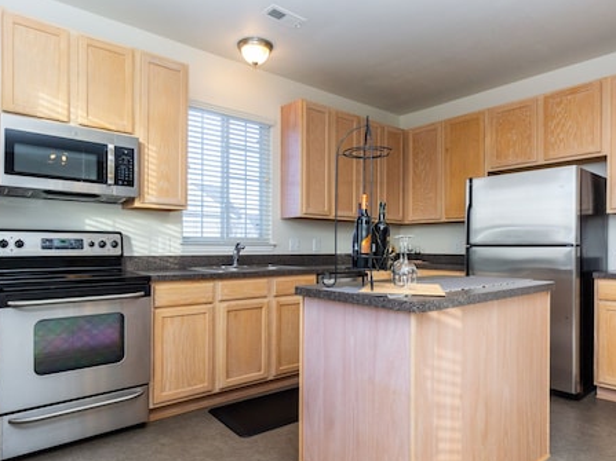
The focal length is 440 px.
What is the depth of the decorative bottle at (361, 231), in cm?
178.2
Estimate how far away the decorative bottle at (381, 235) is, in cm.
180.1
